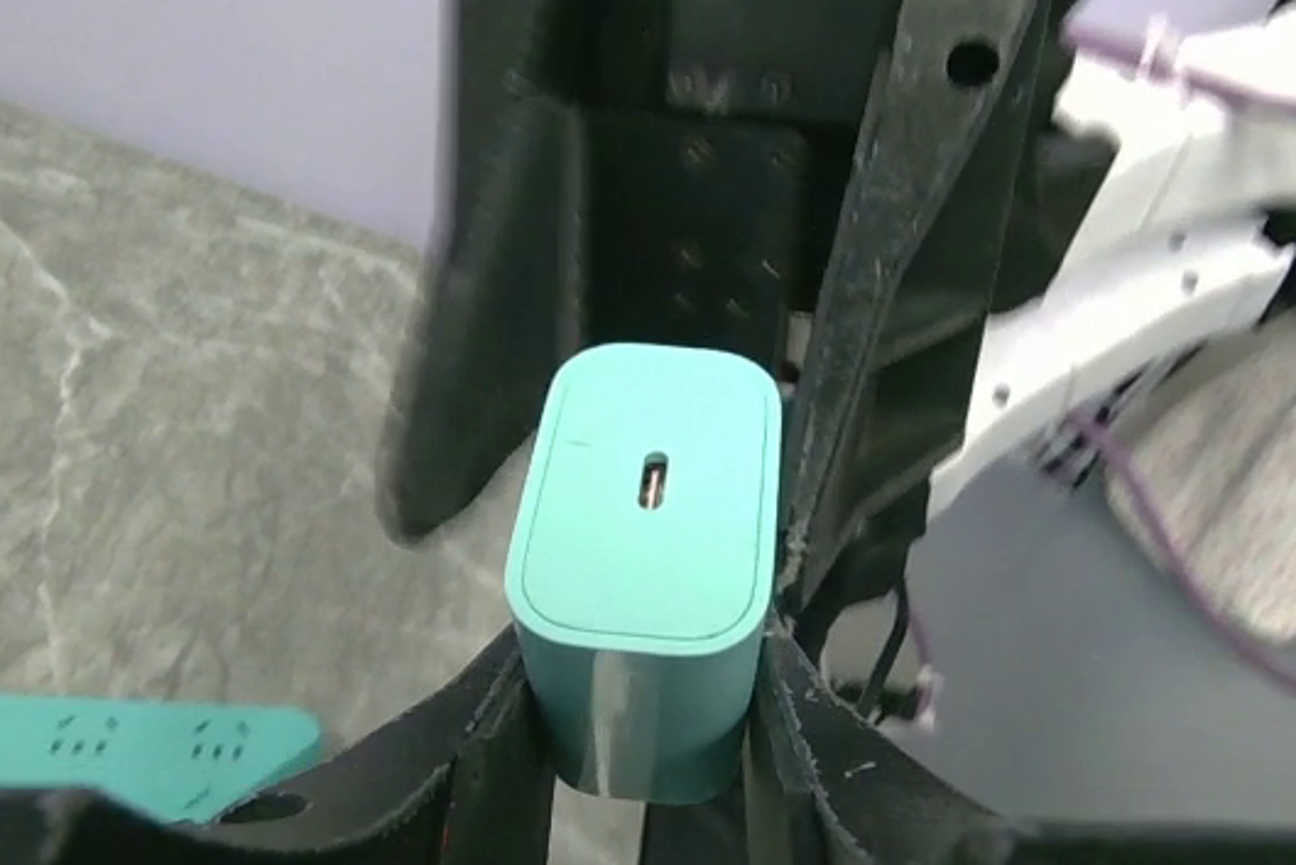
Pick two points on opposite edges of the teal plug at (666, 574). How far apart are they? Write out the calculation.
True size ≈ 2.7 cm
Endpoints: (507, 553), (772, 589)
Apparent size = sqrt((772 - 507)^2 + (589 - 553)^2) = 267 px
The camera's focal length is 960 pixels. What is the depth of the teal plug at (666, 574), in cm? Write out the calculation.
Depth = focal length * true size / apparent size = 960 * 2.7 / 267 = 9.7 cm
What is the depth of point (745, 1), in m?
0.154
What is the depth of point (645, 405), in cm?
10.9
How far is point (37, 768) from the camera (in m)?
0.299
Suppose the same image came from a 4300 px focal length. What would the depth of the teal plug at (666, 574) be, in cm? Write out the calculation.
Depth = focal length * true size / apparent size = 4300 * 2.7 / 267 = 43.5 cm
